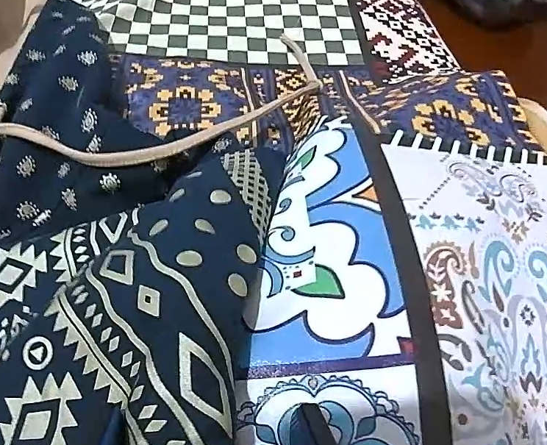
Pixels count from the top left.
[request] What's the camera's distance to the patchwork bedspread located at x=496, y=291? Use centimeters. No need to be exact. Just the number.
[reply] 15
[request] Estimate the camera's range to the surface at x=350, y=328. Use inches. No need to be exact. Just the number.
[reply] 5
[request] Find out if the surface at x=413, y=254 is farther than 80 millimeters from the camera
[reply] Yes.
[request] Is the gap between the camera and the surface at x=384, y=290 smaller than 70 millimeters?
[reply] No.
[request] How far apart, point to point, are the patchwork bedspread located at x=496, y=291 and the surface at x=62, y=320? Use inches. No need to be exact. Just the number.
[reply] 6
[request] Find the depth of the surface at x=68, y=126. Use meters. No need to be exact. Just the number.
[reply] 0.22
